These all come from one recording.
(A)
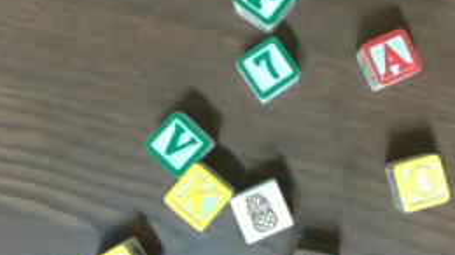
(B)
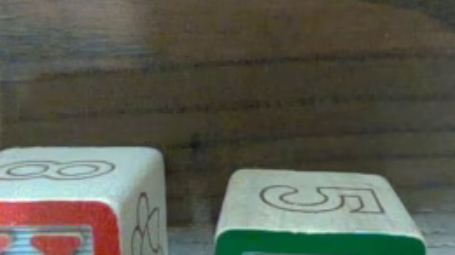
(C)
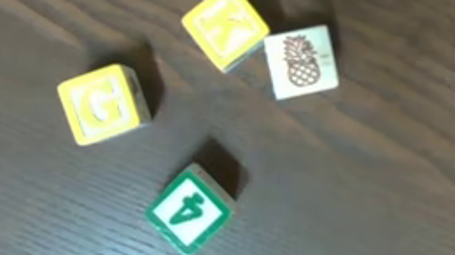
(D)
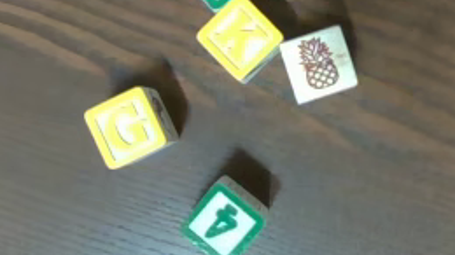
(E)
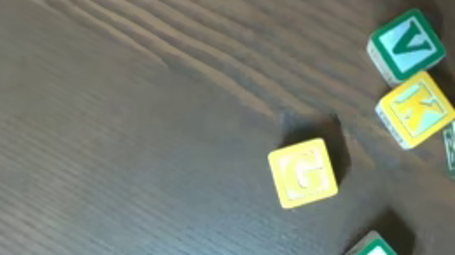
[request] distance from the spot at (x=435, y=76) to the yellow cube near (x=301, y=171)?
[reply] 3.8 in.
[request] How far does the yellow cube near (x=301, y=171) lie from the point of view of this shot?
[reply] 11.5 in.
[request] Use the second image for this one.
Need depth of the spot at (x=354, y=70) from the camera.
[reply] 4.1 in.
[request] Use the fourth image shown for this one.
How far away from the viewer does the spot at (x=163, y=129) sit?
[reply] 10.8 in.
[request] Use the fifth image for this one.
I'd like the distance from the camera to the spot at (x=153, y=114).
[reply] 13.4 in.
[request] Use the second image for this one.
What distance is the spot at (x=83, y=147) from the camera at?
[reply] 4.4 in.
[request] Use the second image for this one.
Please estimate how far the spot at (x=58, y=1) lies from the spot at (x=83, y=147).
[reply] 1.1 in.
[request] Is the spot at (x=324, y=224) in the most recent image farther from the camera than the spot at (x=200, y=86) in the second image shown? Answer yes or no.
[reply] Yes.
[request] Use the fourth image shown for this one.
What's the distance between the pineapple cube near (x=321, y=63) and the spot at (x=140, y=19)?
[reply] 4.0 in.
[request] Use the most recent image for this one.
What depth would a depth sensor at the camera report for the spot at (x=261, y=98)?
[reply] 13.0 in.
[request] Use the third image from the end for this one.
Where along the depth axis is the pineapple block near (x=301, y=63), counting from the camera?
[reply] 10.3 in.
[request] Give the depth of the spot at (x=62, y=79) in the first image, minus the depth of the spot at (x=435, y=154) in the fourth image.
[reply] 4.2 in.
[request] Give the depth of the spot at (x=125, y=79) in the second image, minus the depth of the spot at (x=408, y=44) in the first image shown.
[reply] -9.3 in.
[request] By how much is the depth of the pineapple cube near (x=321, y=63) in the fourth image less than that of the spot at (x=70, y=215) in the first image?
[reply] 5.0 in.
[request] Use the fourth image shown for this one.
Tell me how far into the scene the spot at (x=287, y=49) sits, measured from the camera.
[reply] 10.4 in.
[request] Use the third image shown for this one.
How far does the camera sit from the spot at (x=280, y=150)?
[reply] 11.6 in.
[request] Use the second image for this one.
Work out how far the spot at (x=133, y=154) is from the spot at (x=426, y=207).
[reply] 2.2 in.
